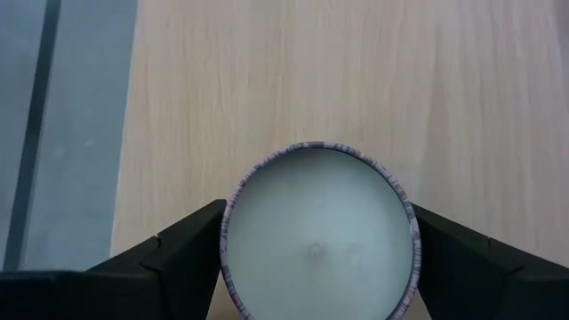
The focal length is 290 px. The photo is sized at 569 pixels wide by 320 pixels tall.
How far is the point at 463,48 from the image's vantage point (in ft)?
0.440

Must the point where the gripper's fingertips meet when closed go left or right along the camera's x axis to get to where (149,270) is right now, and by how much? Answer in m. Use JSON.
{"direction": "left", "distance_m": 0.038}

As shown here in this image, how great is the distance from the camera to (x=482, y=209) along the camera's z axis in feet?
0.403

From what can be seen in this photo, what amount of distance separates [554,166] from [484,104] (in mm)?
39

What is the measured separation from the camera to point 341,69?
137mm

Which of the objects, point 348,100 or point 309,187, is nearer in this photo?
point 309,187

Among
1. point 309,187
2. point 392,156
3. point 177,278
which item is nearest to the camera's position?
point 177,278

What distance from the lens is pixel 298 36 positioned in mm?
142

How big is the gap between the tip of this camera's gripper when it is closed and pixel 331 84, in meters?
0.063

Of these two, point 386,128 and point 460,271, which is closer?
point 460,271

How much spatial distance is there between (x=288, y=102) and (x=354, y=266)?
0.080 metres

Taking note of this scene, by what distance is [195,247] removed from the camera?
0.075 meters

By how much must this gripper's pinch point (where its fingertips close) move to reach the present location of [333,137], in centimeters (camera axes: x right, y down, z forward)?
(1.1, -3.0, 2.3)

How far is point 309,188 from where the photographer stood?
9.2 cm

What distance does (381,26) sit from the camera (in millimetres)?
139

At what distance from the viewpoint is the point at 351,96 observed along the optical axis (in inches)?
5.31

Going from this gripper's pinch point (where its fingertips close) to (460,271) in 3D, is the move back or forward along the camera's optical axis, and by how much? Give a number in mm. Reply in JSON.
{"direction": "back", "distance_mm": 38}

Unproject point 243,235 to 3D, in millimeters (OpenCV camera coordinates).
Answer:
(-13, 22, 86)

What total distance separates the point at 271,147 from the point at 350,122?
0.038 metres

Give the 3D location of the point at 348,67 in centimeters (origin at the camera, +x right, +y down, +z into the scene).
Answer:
(3.0, -4.5, 13.7)

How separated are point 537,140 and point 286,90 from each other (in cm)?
11.3

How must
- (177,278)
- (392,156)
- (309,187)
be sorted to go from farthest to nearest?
(392,156) > (309,187) > (177,278)

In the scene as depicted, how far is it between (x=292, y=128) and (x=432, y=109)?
0.064 metres

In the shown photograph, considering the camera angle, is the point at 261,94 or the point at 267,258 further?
the point at 261,94

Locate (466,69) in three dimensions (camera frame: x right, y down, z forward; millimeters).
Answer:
(83, -43, 132)

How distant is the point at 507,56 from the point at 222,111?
136 mm

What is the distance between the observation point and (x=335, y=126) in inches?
5.25
